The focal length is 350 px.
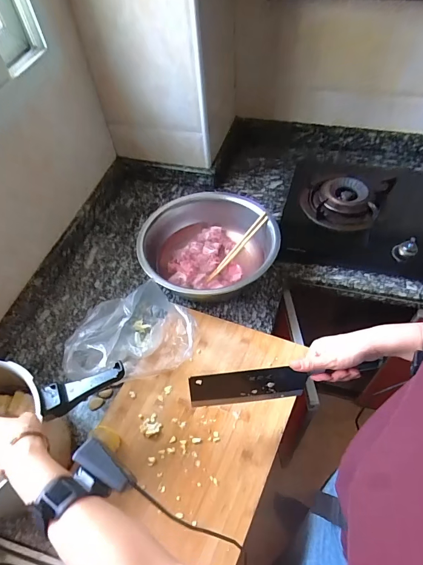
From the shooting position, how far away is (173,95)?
90.6 centimetres

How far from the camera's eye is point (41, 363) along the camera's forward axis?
2.390ft

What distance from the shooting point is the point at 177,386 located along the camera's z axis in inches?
25.93

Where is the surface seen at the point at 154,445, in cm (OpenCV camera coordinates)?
(-10.4, 30.2, 57.7)

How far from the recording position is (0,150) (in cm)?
75.0

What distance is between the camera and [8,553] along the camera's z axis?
48.4 cm

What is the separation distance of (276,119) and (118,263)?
0.623 m

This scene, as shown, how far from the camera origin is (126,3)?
0.793m

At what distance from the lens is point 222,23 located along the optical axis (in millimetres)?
891

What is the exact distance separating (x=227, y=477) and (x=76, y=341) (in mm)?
370

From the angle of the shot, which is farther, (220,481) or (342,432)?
(342,432)

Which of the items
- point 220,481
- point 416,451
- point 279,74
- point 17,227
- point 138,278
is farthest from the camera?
point 279,74

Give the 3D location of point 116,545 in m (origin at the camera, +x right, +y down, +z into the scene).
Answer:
(-0.084, 0.231, 0.259)

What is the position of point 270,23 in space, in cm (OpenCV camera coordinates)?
(12.7, -51.6, 88.5)

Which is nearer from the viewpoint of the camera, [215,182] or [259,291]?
[259,291]

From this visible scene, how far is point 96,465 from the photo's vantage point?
0.341 m

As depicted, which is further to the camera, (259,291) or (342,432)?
(342,432)

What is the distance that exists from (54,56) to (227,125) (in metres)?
0.519

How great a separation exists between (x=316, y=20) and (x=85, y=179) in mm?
612

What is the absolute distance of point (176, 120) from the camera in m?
0.959

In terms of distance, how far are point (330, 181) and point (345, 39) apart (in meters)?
0.281

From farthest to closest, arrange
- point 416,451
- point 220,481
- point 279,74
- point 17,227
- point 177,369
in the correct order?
point 279,74
point 17,227
point 177,369
point 220,481
point 416,451

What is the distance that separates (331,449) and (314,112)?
3.540 ft
